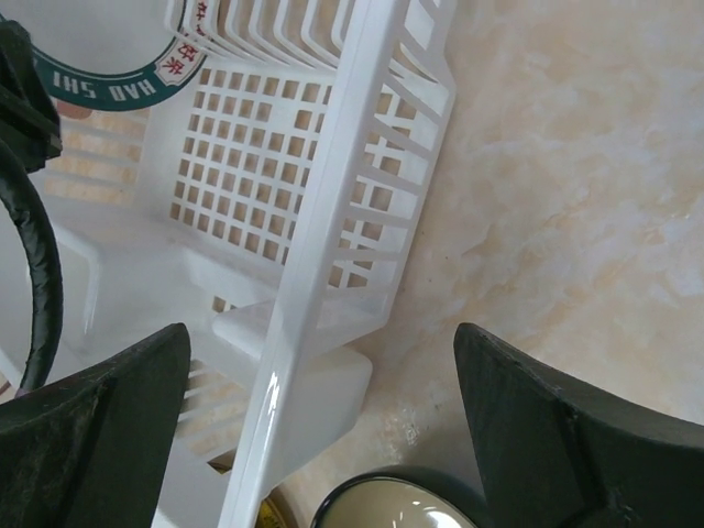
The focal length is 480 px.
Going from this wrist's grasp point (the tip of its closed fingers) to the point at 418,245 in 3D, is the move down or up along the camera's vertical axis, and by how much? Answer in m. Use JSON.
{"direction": "up", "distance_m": 0.033}

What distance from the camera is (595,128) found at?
0.260 metres

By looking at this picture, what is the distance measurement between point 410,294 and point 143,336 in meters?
0.210

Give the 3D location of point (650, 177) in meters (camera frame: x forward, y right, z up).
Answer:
(0.247, 0.152, 0.044)

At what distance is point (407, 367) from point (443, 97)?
171 mm

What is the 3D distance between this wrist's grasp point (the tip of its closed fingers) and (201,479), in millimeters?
146

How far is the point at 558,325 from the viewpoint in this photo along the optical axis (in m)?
0.268

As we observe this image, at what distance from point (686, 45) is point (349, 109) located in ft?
0.617

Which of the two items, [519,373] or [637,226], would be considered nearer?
[519,373]

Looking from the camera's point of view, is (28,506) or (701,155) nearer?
(28,506)

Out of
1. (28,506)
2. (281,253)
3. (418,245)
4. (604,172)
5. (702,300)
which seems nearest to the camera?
(28,506)

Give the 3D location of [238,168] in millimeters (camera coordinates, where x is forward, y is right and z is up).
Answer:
(382, -92, 77)

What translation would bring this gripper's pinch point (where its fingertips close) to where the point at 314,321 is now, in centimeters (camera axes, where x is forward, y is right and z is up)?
(3.7, -0.6, -0.1)

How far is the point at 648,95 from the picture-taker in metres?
0.248

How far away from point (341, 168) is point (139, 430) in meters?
0.110

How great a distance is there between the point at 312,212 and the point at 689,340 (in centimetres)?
19.7

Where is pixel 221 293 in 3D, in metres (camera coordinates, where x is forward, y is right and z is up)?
(0.360, -0.100, -0.022)

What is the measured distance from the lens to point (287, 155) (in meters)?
0.355

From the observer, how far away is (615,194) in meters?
0.255

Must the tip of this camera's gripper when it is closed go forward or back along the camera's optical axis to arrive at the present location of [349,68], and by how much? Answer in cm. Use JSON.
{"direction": "forward", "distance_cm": 2.4}

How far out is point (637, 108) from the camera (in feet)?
0.822

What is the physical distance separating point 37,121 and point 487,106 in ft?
0.822

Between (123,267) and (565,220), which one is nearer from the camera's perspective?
(565,220)

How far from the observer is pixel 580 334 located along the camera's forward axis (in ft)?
0.859

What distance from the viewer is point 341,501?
265 millimetres

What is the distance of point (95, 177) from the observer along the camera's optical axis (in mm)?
494

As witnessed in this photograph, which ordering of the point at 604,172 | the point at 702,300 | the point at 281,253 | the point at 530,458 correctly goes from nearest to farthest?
the point at 530,458 < the point at 702,300 < the point at 604,172 < the point at 281,253
